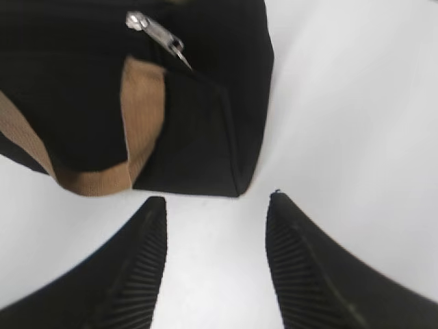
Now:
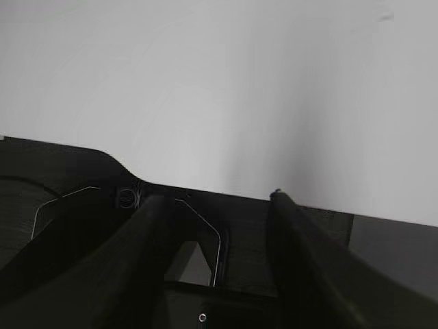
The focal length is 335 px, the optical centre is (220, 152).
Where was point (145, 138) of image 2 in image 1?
out of view
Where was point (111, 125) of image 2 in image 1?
out of view
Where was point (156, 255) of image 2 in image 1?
on the gripper
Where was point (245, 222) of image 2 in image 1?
out of view
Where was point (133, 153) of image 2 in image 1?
out of view
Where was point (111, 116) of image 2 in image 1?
out of view
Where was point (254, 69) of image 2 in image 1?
out of view
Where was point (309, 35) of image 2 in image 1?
out of view
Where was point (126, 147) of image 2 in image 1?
out of view
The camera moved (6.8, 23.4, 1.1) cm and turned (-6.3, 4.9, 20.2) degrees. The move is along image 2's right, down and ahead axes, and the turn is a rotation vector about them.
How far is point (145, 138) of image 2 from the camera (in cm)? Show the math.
Same point in image 1: out of view, so can't triangulate
Estimated depth ≈ 32.0 cm
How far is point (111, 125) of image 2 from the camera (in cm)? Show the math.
Same point in image 1: out of view, so can't triangulate
Estimated depth ≈ 32.3 cm
